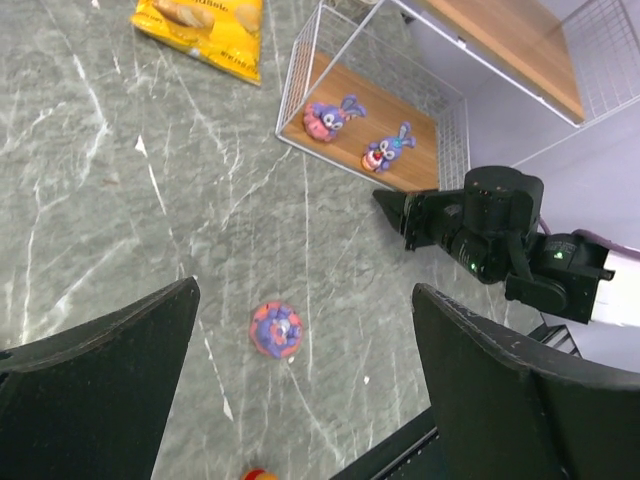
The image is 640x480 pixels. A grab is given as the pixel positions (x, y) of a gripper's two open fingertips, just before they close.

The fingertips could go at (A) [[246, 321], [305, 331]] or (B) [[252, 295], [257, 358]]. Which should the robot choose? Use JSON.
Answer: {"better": "A", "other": "slips"}

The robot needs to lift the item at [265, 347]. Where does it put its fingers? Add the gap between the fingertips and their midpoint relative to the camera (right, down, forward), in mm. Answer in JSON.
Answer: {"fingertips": [[272, 300], [276, 362]], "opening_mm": 67, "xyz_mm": [-48, 95, 425]}

